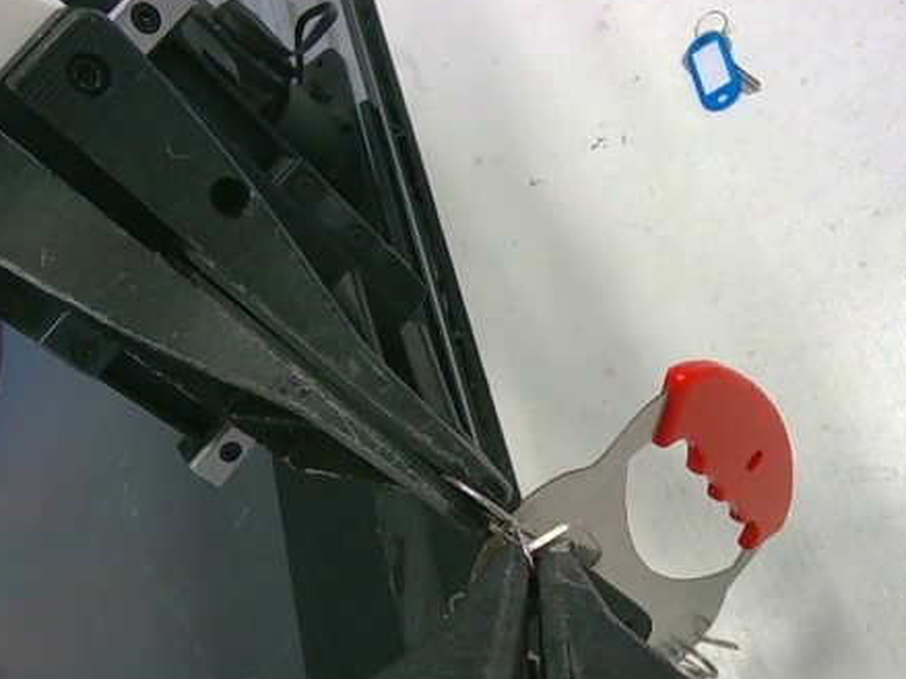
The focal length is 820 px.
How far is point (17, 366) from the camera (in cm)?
71.7
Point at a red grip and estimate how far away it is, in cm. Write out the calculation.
Location: (733, 430)
Edges: (698, 471), (774, 408)
Apparent span = √((774 - 698)² + (471 - 408)²) = 99 px
Physical span ≈ 2.4 cm
Distance = focal length · physical span / apparent span = 820 · 2.4 / 99 = 19.9 cm
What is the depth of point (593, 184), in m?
0.449
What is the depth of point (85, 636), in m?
0.564
